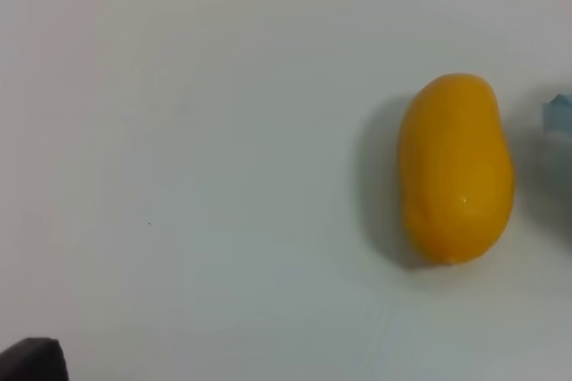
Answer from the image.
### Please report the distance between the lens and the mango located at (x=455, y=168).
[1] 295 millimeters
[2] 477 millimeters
1

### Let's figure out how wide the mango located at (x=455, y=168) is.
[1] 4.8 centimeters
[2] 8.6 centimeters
1

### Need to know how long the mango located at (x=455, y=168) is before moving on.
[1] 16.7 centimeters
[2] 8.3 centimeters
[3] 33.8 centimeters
2

